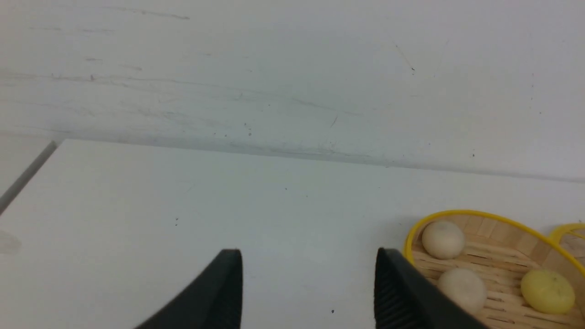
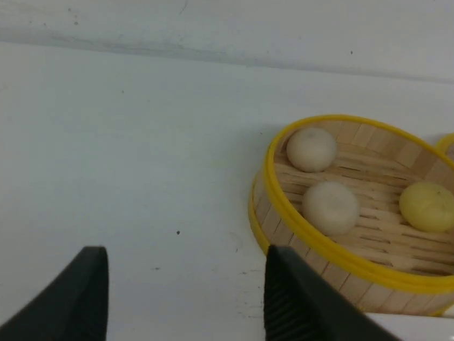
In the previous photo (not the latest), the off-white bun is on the right.
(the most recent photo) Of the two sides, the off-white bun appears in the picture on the right.
